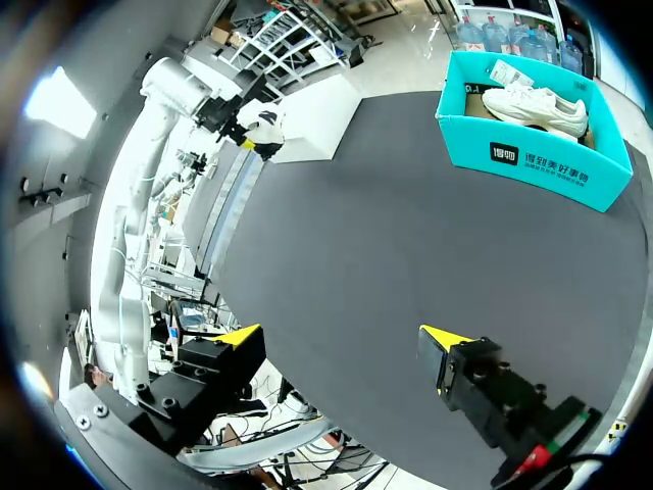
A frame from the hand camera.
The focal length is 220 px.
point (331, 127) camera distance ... 607 millimeters
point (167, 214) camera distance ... 3205 millimeters
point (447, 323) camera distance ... 350 millimeters
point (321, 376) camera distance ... 473 millimeters
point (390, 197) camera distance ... 495 millimeters
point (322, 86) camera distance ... 592 millimeters
